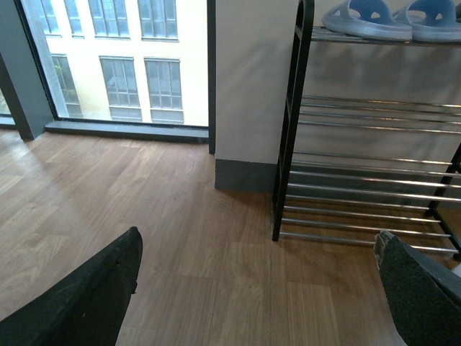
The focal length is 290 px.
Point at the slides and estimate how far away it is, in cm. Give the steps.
Location: (374, 28)
Edge pixels: (323, 17), (396, 20)
Size in the image = √((396 − 323)² + (20 − 17)²) = 73 px
Real size ≈ 12.9 cm
Distance = focal length × real size ÷ size in the image = 290 × 12.9 ÷ 73 = 51.2 cm
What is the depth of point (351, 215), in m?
0.843
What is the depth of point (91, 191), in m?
0.962
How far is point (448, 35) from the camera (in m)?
0.467
